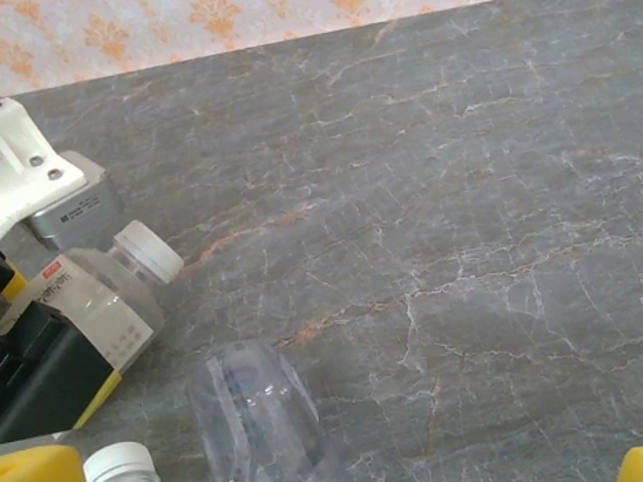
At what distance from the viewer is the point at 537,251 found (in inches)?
11.74

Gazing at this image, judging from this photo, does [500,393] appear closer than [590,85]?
Yes

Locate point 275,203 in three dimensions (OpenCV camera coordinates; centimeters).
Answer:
(-3.3, -2.7, 39.9)

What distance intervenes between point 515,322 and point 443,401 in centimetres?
5.8

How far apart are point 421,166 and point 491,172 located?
4.9 centimetres

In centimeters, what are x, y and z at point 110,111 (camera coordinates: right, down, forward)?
(-22.2, -13.5, 58.3)

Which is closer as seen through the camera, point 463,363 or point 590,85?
point 463,363

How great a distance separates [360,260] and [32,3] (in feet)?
1.68

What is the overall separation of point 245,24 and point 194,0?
0.178 feet

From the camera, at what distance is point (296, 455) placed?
0.747ft

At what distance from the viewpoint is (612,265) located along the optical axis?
277 millimetres

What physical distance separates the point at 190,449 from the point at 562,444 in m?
0.19

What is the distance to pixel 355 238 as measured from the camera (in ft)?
1.15

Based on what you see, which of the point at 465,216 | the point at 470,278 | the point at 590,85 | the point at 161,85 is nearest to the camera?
the point at 470,278

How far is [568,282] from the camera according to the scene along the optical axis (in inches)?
11.00

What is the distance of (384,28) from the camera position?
1.682 ft

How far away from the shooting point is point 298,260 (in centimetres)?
35.5

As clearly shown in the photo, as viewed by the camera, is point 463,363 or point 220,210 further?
point 220,210

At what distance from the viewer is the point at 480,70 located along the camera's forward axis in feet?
1.39

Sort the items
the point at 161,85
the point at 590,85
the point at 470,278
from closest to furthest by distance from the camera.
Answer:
the point at 470,278, the point at 590,85, the point at 161,85

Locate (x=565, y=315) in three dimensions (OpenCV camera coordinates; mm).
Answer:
(125, 38, 268)

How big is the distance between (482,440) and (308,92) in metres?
0.34

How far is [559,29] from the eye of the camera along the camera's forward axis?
0.42 metres
